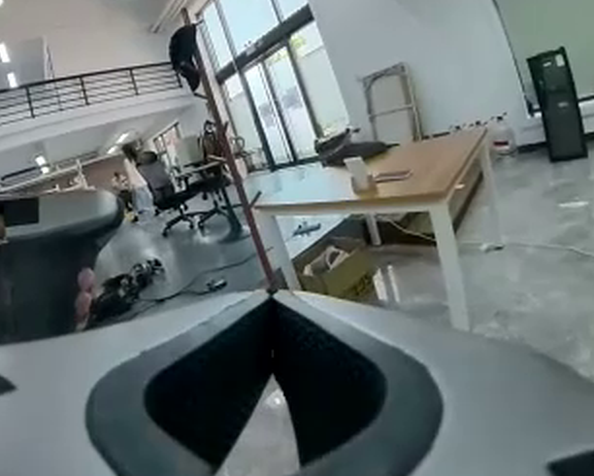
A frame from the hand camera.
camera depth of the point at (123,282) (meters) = 2.21
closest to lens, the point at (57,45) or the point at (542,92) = point at (542,92)
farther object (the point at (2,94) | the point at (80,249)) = point at (2,94)
